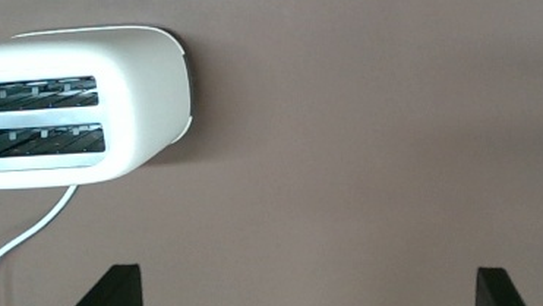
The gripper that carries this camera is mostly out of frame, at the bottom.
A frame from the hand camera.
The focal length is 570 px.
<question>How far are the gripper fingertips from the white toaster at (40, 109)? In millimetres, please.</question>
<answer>425 mm</answer>
